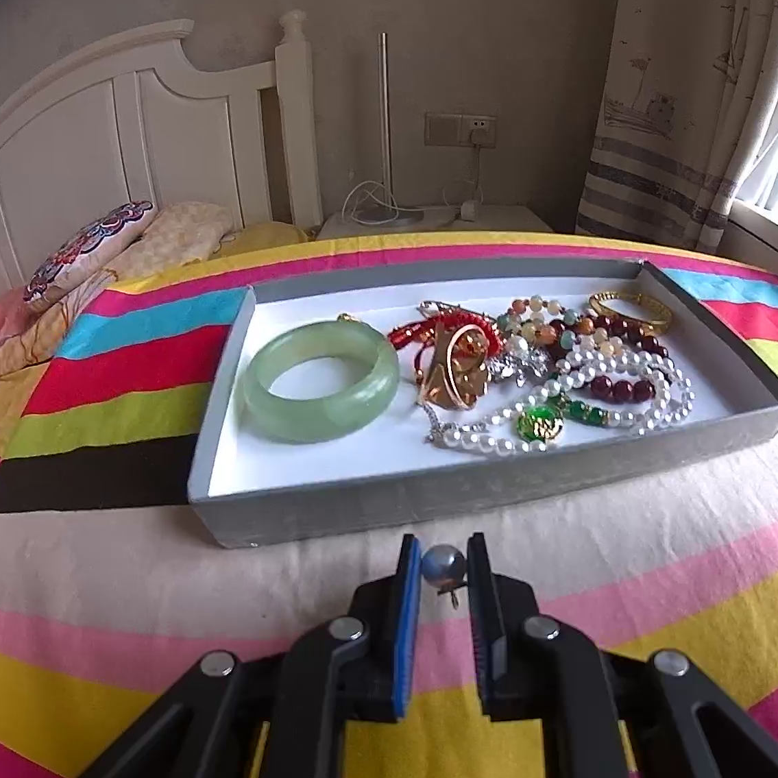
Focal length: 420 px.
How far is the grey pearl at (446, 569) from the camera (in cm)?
12.8
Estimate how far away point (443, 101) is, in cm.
74.9
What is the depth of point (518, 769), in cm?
9.8
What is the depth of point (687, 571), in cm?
14.3
